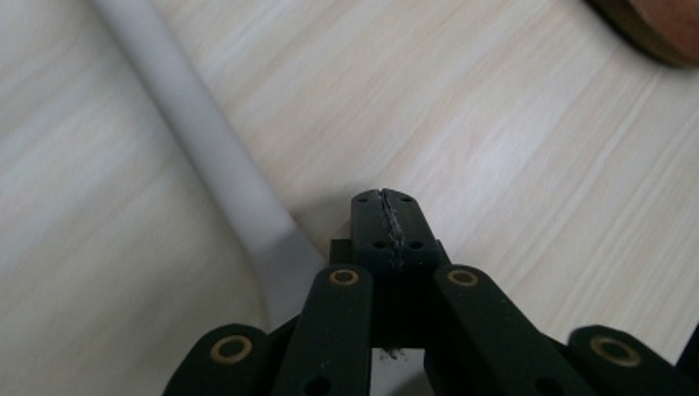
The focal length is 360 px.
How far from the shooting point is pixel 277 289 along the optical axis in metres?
0.088

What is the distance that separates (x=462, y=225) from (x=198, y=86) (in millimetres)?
94

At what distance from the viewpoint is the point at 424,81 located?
4.78 inches

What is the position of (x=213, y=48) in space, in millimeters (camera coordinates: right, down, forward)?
(-40, -44, 104)

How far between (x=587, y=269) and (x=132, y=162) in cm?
16.0

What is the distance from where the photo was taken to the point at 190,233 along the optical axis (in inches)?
3.94

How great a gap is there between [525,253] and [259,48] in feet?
0.372

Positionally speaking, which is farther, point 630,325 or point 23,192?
point 630,325

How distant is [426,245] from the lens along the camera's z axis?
7.7cm

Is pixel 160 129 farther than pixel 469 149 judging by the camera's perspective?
No

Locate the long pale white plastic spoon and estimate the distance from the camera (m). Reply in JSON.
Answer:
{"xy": [205, 157], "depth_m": 0.100}

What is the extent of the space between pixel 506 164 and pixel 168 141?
0.111 m

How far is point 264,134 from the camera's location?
0.107m

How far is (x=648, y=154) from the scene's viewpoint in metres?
0.147

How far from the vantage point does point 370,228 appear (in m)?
0.082

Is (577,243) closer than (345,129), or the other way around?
(345,129)

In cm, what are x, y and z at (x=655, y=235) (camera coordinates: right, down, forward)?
(12.6, 1.5, 14.6)

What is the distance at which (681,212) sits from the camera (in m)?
0.151
